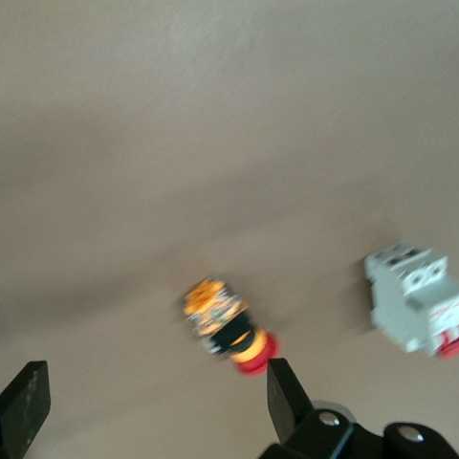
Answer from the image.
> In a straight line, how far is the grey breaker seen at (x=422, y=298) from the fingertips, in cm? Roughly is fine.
21
